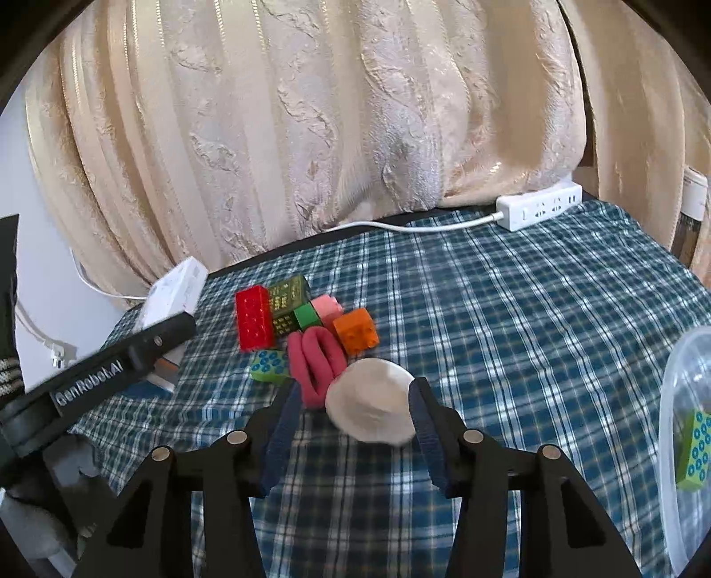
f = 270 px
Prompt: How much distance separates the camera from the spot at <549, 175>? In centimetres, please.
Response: Around 27 centimetres.

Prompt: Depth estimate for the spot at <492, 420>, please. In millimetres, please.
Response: I'd estimate 163 millimetres.

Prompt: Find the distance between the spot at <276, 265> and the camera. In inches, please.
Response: Roughly 18 inches.

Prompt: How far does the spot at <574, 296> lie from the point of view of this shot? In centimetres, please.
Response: Around 21 centimetres.

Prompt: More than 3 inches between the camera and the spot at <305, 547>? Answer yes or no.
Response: Yes.

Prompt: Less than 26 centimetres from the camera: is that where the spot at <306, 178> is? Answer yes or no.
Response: No.

